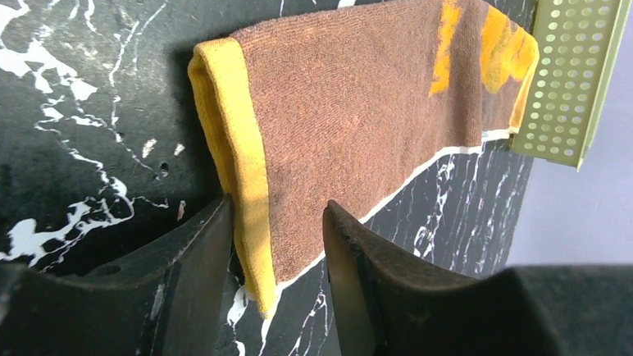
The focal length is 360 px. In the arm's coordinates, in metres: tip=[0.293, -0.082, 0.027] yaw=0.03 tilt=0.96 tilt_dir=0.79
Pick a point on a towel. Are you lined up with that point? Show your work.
Towel: at (339, 93)
Spot straight below the gripper: (269, 205)
Error right in the image ≈ 0.052 m
Error up in the image ≈ 0.043 m
Image right, in the arm's axes = (cos(yaw), sin(yaw)) = (cos(0.03), sin(0.03)) = (1.000, 0.030)
Image up, in the arm's axes = (-sin(yaw), cos(yaw)) = (-0.030, 1.000)
Move = error right * image right + error up * image up = 0.052 * (1.000, 0.030) + 0.043 * (-0.030, 1.000) = (0.051, 0.045) m
Target = tip + move = (0.293, -0.082) + (0.051, 0.045) = (0.344, -0.037) m
Length of the move = sqrt(0.051^2 + 0.045^2) = 0.068 m
Lined up (within 0.02 m)? 0.068 >= 0.02, so no
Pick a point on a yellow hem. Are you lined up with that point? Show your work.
Yellow hem: at (219, 76)
Spot straight below the gripper: (269, 205)
Error right in the image ≈ -0.024 m
Error up in the image ≈ 0.054 m
Image right, in the arm's axes = (cos(yaw), sin(yaw)) = (cos(0.03), sin(0.03)) = (1.000, 0.030)
Image up, in the arm's axes = (-sin(yaw), cos(yaw)) = (-0.030, 1.000)
Move = error right * image right + error up * image up = -0.024 * (1.000, 0.030) + 0.054 * (-0.030, 1.000) = (-0.026, 0.053) m
Target = tip + move = (0.293, -0.082) + (-0.026, 0.053) = (0.267, -0.029) m
Length of the move = sqrt((-0.026)^2 + 0.053^2) = 0.059 m
Lined up (within 0.02 m)? 0.059 >= 0.02, so no
